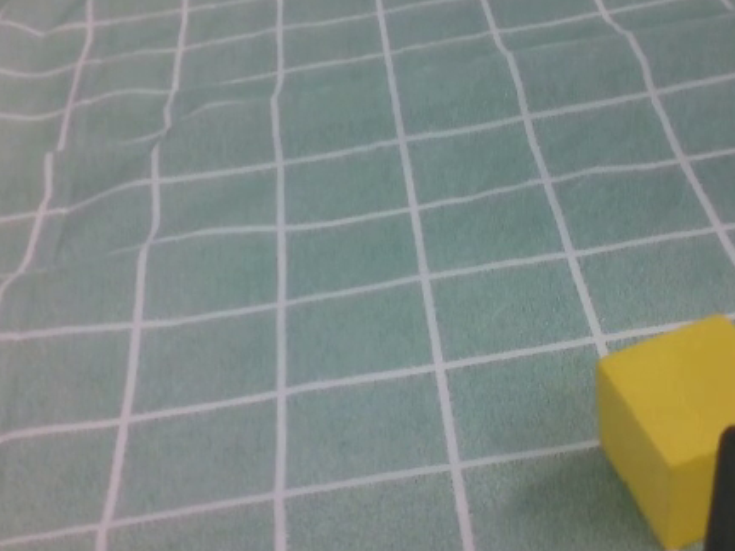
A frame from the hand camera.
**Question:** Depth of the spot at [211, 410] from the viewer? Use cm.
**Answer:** Approx. 30.5 centimetres

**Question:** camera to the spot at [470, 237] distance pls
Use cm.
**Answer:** Approx. 34.4 centimetres

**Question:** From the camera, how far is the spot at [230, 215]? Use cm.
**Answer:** Approx. 37.6 centimetres

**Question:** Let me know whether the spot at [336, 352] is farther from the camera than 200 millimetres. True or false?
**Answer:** True

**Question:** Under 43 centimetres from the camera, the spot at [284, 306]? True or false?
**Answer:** True

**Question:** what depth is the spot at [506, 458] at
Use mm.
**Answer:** Approx. 273 millimetres

